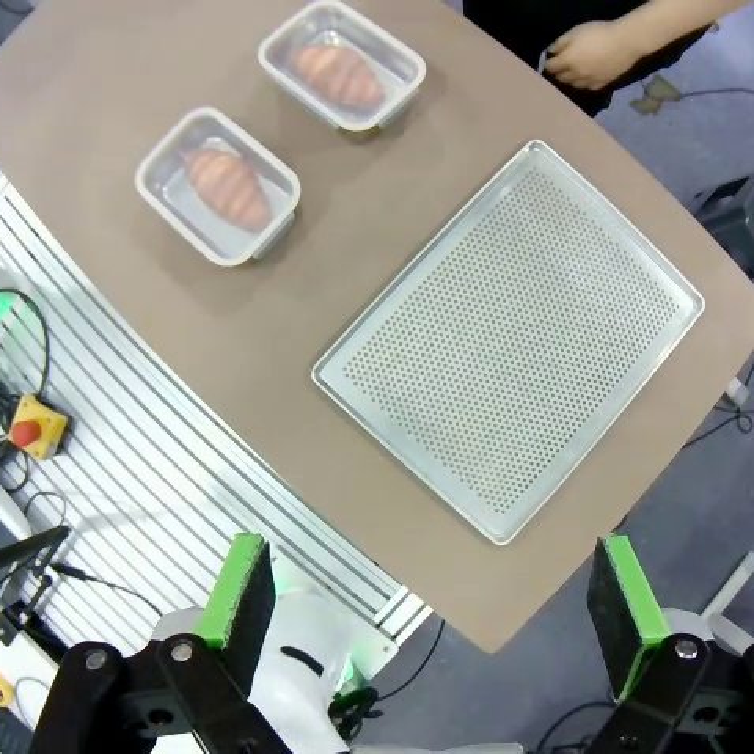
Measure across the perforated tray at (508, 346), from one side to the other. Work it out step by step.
Actual size ≈ 30.6 cm
Edge pixels: (419, 253), (608, 425)
Size in pixels = √((608 − 419)² + (425 − 253)²) = 256 px
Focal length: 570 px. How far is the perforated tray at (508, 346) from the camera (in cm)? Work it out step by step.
Distance from the camera = focal length × actual size / size in pixels = 570 × 30.6 / 256 = 68.1 cm
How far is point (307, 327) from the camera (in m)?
0.650
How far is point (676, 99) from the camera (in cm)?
160.0
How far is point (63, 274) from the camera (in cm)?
75.5
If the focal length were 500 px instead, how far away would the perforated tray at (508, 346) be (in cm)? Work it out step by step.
Distance from the camera = focal length × actual size / size in pixels = 500 × 30.6 / 256 = 59.8 cm
